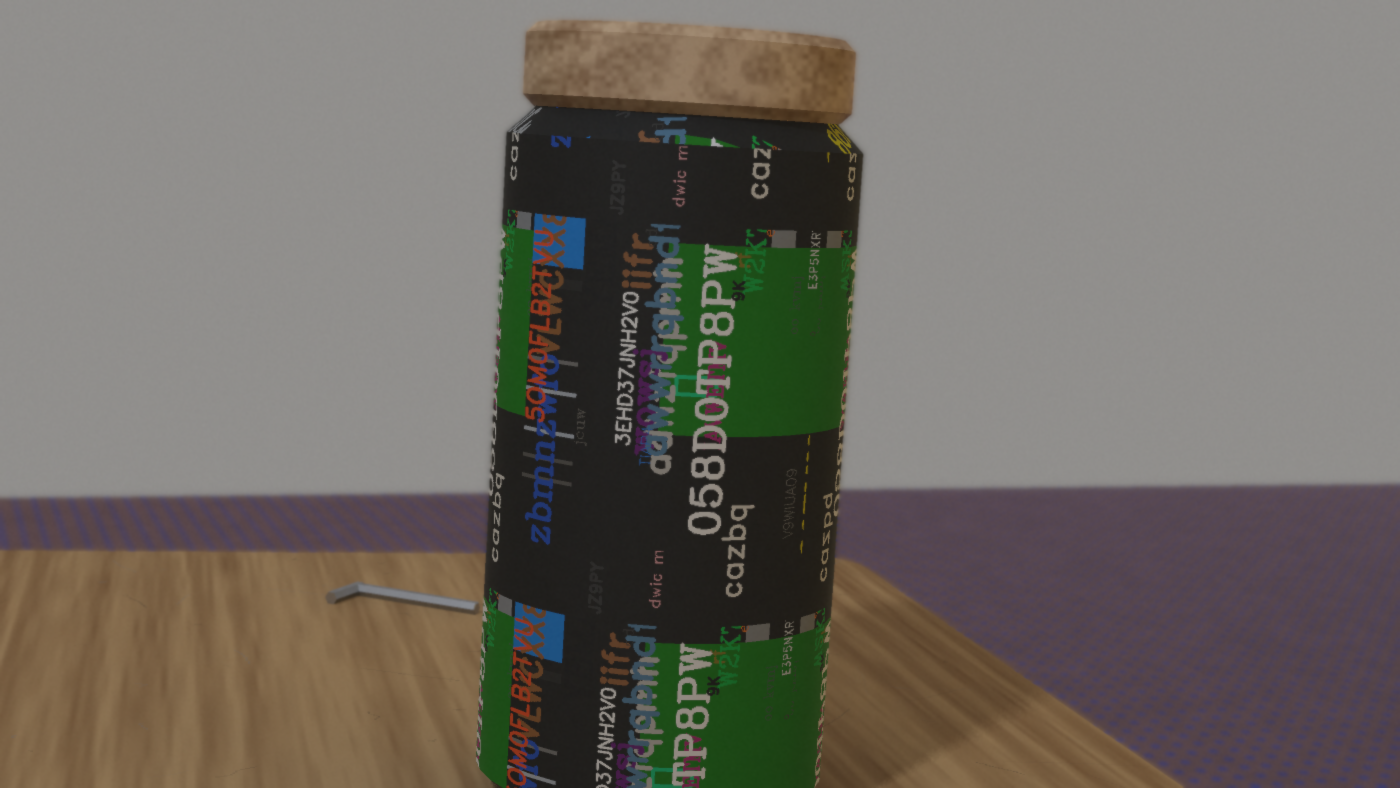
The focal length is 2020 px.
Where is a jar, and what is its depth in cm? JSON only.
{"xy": [668, 407], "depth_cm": 34.3}
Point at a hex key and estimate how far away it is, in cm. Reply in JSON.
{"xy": [402, 597], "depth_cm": 52.0}
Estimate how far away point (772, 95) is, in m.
0.342
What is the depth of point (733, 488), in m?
0.347
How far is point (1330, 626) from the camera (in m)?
4.090
